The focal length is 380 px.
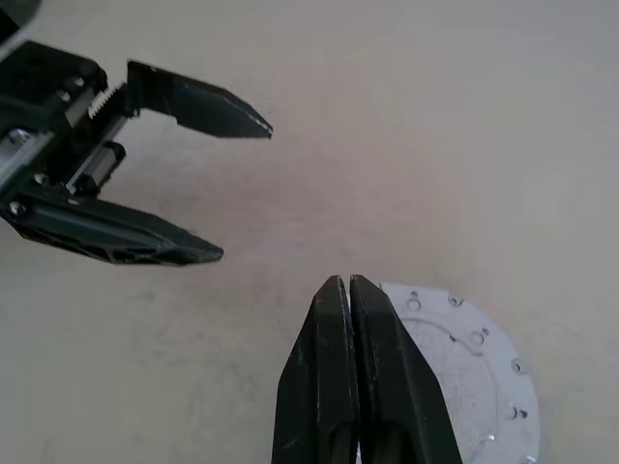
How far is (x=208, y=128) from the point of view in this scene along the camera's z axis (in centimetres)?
19.1

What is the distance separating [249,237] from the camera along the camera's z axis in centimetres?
23.4

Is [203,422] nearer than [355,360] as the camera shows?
No

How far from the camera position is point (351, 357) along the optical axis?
70 millimetres

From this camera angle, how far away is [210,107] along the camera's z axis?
0.181m

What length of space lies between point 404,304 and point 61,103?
0.157 m

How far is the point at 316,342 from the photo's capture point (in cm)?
7.1

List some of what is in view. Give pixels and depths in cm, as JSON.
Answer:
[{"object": "lid", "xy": [474, 378], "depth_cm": 14.3}]

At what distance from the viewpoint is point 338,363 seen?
0.222ft

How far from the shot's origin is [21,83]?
5.56 inches

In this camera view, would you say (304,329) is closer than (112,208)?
Yes

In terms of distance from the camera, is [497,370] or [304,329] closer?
[304,329]

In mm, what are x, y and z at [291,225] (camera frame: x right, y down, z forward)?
(-9, -1, 239)

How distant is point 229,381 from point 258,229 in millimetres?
93

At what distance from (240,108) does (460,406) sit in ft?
0.508

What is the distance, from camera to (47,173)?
0.473 ft

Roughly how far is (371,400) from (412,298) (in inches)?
3.85

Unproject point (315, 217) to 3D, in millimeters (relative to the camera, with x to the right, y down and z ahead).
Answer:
(7, -6, 243)
